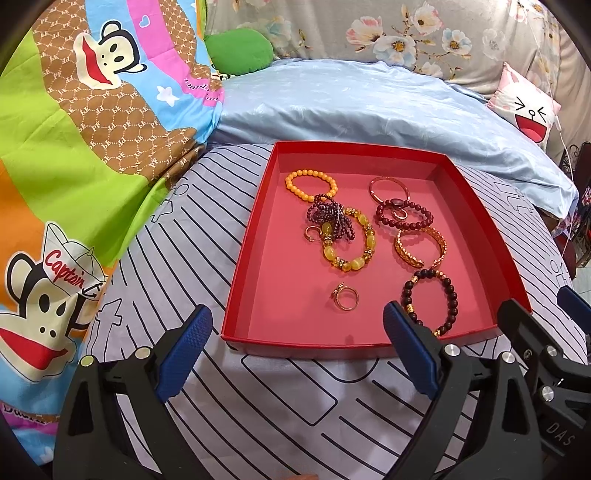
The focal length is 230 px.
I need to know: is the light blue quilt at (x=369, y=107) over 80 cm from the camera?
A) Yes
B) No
B) No
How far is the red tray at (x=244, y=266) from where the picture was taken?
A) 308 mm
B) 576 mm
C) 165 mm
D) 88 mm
C) 165 mm
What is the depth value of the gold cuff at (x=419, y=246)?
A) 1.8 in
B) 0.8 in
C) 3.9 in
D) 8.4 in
D) 8.4 in
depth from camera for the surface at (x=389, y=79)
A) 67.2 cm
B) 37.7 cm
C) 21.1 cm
A) 67.2 cm
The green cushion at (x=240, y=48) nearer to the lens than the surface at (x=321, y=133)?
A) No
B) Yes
A) No
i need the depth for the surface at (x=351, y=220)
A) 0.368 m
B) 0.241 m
B) 0.241 m
